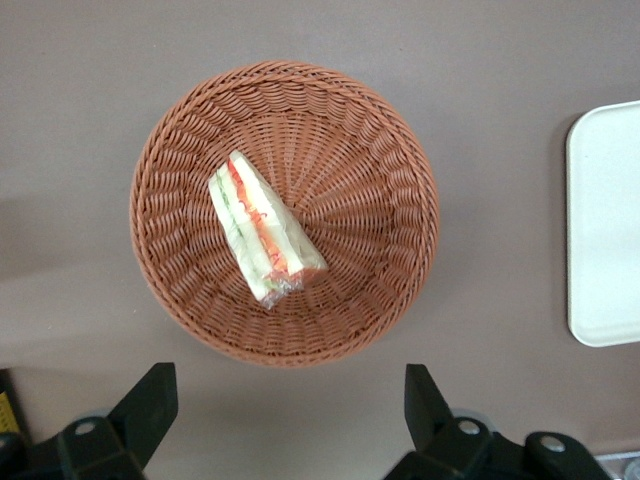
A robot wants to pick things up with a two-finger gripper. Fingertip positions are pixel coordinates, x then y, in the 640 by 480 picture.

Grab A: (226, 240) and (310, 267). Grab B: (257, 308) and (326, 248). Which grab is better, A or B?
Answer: B

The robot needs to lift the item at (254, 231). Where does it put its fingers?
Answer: [[227, 278], [305, 222]]

